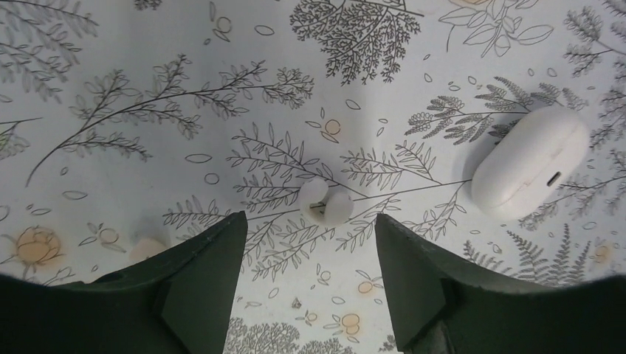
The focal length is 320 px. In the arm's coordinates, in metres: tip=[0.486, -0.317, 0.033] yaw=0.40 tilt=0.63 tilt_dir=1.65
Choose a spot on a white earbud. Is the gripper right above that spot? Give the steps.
White earbud: at (329, 217)
Going straight down, the gripper lands at: (303, 209)
Offset right in the image ≈ 0.013 m
Offset up in the image ≈ -0.005 m
Image right, in the arm's axes = (cos(yaw), sin(yaw)) = (cos(0.40), sin(0.40)) = (0.921, 0.389)
Image up, in the arm's axes = (-sin(yaw), cos(yaw)) = (-0.389, 0.921)
Move = offset right × image right + offset up × image up = 0.013 × (0.921, 0.389) + (-0.005) × (-0.389, 0.921) = (0.014, 0.000) m
New position = tip + move = (0.486, -0.317) + (0.014, 0.000) = (0.500, -0.317) m
Distance to move = √(0.014² + 0.000²) = 0.014 m
Lined up (within 0.02 m)? 0.014 < 0.02, so yes
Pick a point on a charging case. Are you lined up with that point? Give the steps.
Charging case: at (537, 155)
Going straight down, the gripper lands at: (303, 209)
Offset right in the image ≈ 0.112 m
Offset up in the image ≈ 0.029 m
Image right, in the arm's axes = (cos(yaw), sin(yaw)) = (cos(0.40), sin(0.40)) = (0.921, 0.389)
Image up, in the arm's axes = (-sin(yaw), cos(yaw)) = (-0.389, 0.921)
Move = offset right × image right + offset up × image up = 0.112 × (0.921, 0.389) + 0.029 × (-0.389, 0.921) = (0.092, 0.070) m
New position = tip + move = (0.486, -0.317) + (0.092, 0.070) = (0.578, -0.247) m
Distance to move = √(0.092² + 0.070²) = 0.116 m
Lined up (within 0.02 m)? 0.116 ≥ 0.02, so no
